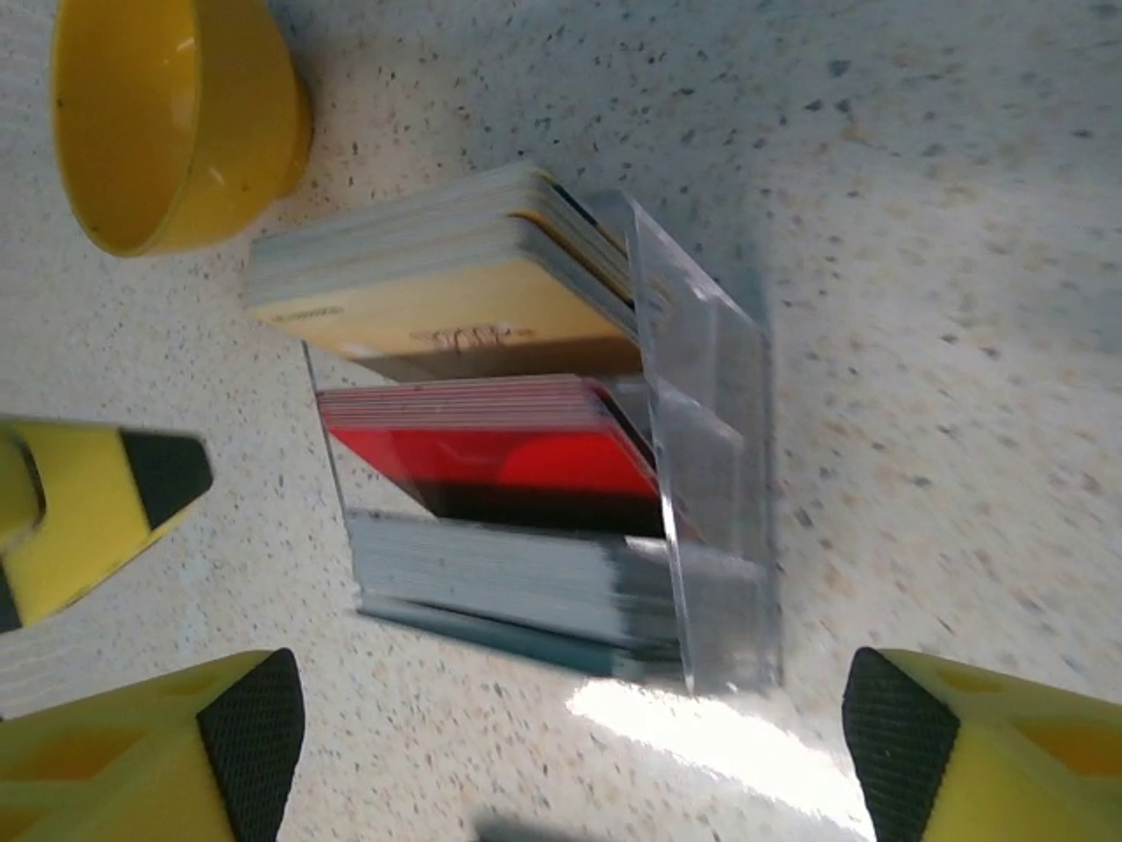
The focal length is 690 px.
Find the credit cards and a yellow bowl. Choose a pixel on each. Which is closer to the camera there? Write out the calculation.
Credit cards: pixel (502, 448), depth: about 15.0 cm
Yellow bowl: pixel (167, 114), depth: about 27.2 cm
Compare the depths: 15.0 < 27.2
Closer to the camera: credit cards
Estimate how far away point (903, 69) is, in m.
0.15
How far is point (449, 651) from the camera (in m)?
0.25
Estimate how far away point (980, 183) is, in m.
0.14
